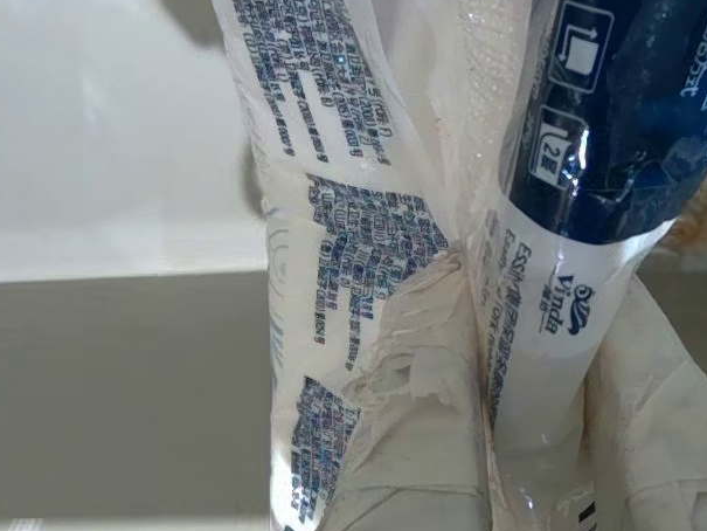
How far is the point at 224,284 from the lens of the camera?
36.7cm

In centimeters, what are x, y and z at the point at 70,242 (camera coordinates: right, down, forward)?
(-12.8, -1.0, 37.2)

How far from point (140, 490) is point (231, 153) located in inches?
5.38

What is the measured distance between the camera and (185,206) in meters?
0.35

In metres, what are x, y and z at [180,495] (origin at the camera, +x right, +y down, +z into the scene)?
(-0.061, 0.082, 0.276)

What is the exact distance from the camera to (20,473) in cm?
29.8

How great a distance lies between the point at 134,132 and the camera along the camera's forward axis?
329 millimetres

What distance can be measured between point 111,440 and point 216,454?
1.76 inches

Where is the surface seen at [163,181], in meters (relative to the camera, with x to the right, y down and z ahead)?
(-0.079, -0.035, 0.341)

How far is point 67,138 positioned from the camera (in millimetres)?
338

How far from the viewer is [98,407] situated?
1.042 feet

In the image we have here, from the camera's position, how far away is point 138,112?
32.4 cm

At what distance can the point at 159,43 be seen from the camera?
0.996 ft

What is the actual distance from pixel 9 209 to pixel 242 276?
10.5cm

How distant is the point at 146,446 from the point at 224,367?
4.4 centimetres

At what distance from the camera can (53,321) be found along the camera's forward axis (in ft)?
1.19

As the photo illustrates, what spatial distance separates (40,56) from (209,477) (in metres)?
0.17
